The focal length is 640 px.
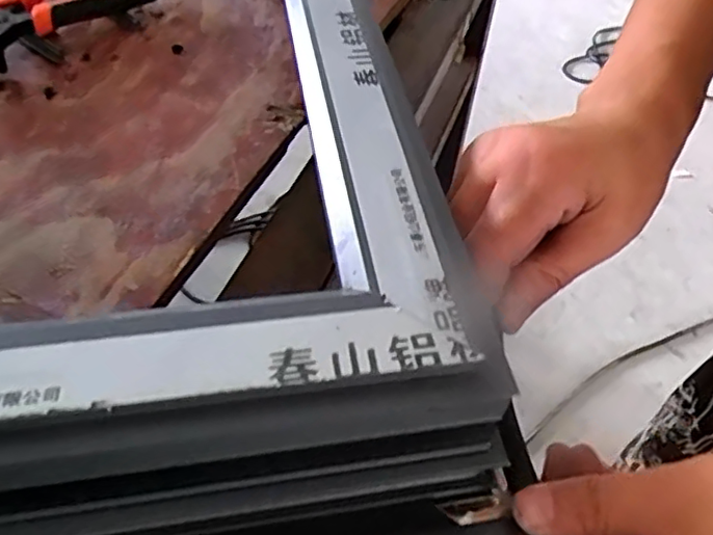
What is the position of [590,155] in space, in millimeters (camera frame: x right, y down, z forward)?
(94, -45, 254)

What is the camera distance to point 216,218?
341mm

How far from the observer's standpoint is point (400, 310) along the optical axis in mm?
209

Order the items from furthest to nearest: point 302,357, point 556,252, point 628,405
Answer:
point 628,405 → point 556,252 → point 302,357

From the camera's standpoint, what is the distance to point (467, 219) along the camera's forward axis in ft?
0.881

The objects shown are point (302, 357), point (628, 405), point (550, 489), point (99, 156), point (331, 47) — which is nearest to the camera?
point (302, 357)

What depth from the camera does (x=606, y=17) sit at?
209.0 centimetres

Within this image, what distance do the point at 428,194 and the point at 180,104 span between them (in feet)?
0.725

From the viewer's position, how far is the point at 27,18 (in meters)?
0.418

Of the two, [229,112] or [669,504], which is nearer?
[669,504]

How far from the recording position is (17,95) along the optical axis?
401 mm

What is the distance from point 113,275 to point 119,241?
22 mm

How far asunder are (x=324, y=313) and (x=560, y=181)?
0.113 metres

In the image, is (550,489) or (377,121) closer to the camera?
(550,489)

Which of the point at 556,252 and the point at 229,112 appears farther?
the point at 229,112

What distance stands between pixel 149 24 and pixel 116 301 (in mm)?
258

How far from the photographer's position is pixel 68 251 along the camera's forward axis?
319 mm

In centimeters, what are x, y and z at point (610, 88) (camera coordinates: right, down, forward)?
(12.4, -8.8, 30.7)

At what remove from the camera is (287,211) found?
0.375m

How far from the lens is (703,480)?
0.693 feet

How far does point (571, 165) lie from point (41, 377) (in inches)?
7.96

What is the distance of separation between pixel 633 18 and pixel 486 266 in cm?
18.3

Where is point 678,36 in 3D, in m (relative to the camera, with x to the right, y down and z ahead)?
(0.154, -0.111, 0.300)
